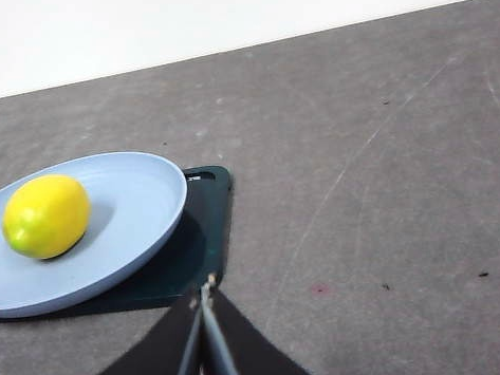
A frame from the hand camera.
Is the lemon less than 100 millimetres in width? yes
The lemon stays where it is. Does the plate @ (135, 190) need to be moved left or right to reach it? left
Which way, left or right, should the lemon be dragged across the image to reach the black tray @ (195, 254)? right
Should the black tray @ (195, 254) go down or up in the frame in order to reach the plate @ (135, 190)? up
